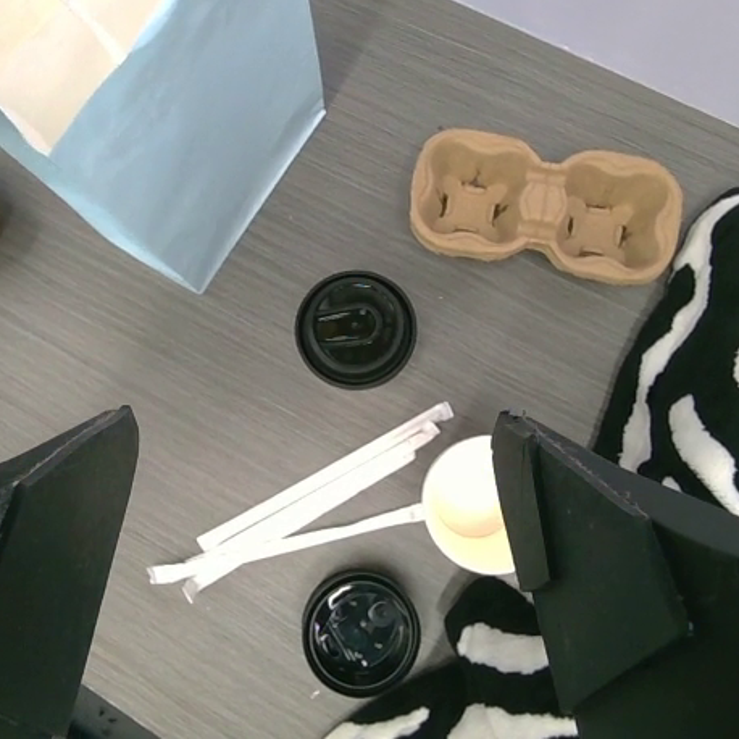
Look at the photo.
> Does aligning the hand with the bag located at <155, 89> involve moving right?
no
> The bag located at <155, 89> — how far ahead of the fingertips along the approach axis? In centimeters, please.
roughly 26.3 cm
